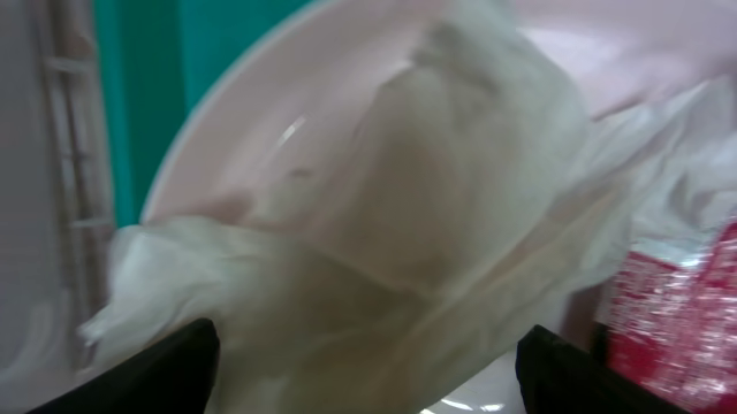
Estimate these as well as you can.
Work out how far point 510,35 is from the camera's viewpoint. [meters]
0.09 m

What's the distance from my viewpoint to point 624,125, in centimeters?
10 cm

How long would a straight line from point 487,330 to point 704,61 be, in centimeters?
8 cm

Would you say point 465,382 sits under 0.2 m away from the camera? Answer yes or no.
Yes

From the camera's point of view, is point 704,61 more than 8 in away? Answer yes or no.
No

